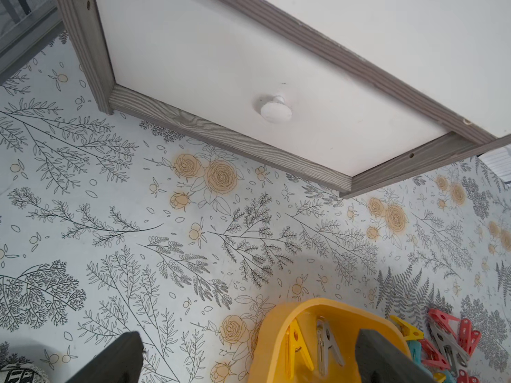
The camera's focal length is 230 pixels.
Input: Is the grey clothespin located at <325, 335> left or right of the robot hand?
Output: right
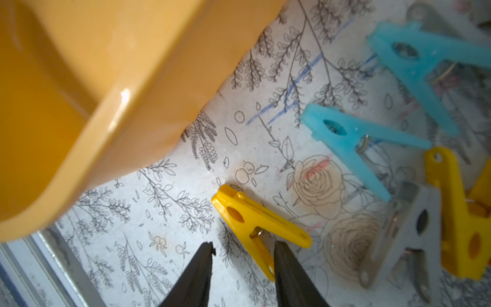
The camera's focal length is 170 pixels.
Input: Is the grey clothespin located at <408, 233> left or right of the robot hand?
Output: right
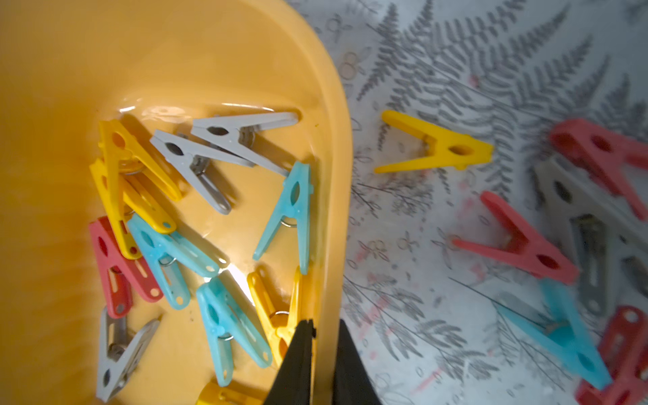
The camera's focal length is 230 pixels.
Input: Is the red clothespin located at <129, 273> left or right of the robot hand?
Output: left
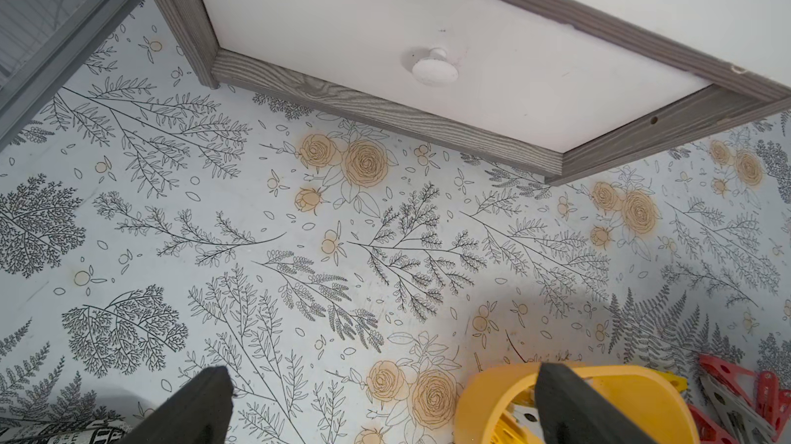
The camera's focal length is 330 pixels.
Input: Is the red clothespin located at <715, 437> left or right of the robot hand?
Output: right
